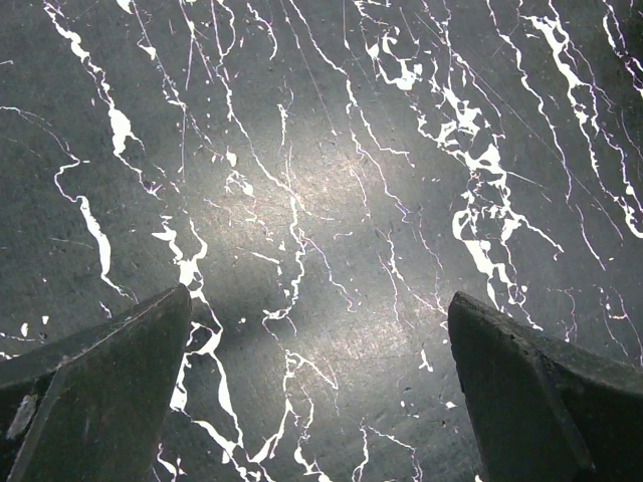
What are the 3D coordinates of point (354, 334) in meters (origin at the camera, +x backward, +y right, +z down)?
(-0.282, 0.021, 0.061)

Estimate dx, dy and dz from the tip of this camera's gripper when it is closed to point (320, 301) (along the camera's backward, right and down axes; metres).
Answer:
(-0.130, 0.001, 0.019)

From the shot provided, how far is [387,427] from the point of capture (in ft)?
0.925

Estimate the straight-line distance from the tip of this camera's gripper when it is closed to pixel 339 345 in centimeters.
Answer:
14.0

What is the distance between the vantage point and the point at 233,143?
0.905ft

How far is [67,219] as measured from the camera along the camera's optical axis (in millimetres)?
252

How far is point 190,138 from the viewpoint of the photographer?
10.65 inches

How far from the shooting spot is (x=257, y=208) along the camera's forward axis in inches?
10.86

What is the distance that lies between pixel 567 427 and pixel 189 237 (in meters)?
0.227

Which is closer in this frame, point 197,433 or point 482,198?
point 197,433

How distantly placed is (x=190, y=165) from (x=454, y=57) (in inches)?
7.94

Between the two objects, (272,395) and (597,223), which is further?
(597,223)

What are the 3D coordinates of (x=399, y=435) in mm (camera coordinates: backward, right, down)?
(-283, 51, 128)

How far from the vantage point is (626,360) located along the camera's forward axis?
0.323 meters

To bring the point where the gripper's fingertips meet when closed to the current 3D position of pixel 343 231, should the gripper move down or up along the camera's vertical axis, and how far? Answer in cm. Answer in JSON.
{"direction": "up", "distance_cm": 2.6}

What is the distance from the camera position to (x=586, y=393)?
0.248 ft

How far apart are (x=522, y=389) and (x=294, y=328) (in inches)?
7.44

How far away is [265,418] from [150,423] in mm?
166

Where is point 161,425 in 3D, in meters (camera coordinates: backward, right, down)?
(-0.123, -0.046, 0.053)

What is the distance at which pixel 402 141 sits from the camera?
0.300 meters

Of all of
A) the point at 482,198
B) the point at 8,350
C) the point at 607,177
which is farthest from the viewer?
the point at 607,177

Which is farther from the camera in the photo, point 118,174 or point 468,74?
point 468,74

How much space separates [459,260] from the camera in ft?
0.989

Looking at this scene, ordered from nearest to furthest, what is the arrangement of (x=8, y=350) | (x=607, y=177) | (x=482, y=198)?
1. (x=8, y=350)
2. (x=482, y=198)
3. (x=607, y=177)

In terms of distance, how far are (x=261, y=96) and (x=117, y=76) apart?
88mm

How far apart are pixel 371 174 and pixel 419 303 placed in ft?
0.306

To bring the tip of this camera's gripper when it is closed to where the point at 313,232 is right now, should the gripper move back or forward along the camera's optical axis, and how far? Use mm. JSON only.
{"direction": "forward", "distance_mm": 133}
